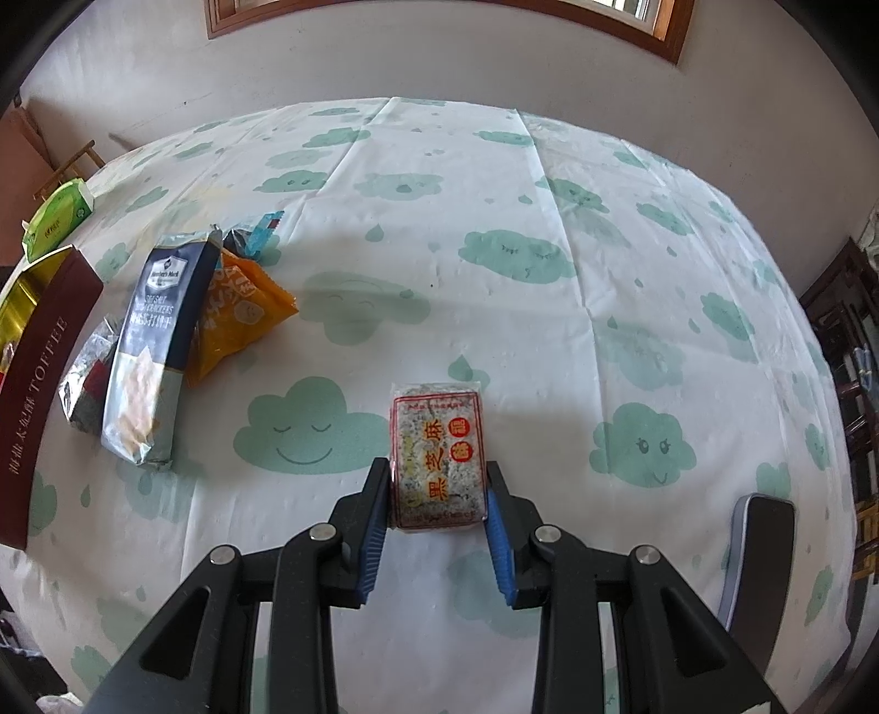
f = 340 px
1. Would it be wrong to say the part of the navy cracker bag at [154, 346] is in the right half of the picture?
yes
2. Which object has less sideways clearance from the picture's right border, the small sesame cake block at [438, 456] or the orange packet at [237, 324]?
the small sesame cake block
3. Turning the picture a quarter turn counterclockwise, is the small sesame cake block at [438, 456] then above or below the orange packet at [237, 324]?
above
